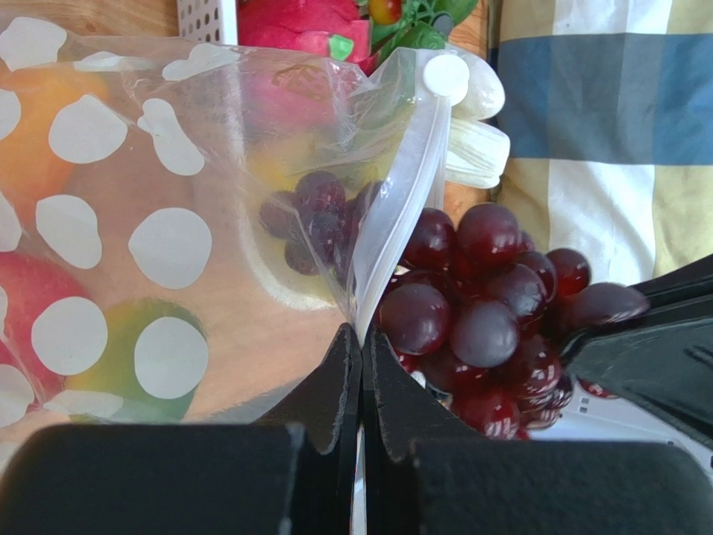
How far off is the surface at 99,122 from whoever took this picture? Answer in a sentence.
The distance between the lens and the surface at 99,122 is 185mm.

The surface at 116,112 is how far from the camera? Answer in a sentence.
The surface at 116,112 is at a depth of 187mm.

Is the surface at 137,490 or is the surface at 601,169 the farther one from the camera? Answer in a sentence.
Between the surface at 137,490 and the surface at 601,169, the object deeper in the scene is the surface at 601,169.

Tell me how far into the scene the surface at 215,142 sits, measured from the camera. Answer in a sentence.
Looking through the camera, the surface at 215,142 is about 181mm away.

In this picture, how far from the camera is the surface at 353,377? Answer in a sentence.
The estimated depth of the surface at 353,377 from the camera is 100mm.

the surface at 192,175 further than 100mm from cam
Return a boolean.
True

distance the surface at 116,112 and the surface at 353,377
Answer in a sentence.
Measured point to point, the surface at 116,112 and the surface at 353,377 are 151mm apart.

